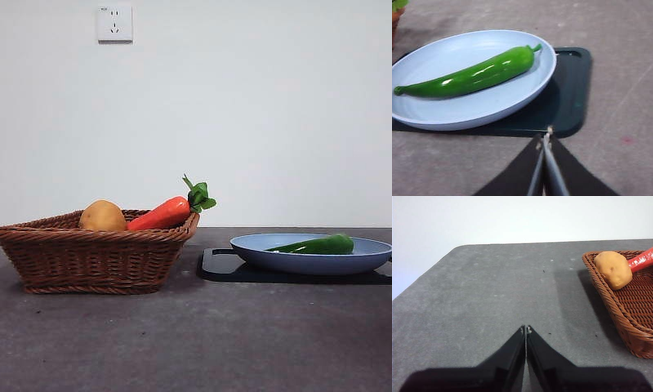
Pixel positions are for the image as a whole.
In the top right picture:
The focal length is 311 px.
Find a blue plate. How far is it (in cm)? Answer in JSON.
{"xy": [435, 113], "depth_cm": 33.3}
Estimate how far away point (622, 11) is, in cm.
51.3
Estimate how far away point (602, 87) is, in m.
0.353
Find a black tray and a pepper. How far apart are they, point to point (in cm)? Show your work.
Black tray: at (570, 96), depth ≈ 33.9 cm
Pepper: at (472, 73), depth ≈ 34.5 cm
Offset across the image ≈ 11.0 cm
Depth offset = 34.5 - 33.9 = 0.6 cm
Distance = √(offset across the image² + depth offset²) = √(11.0² + 0.6²) = 11.0 cm
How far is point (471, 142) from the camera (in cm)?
30.2
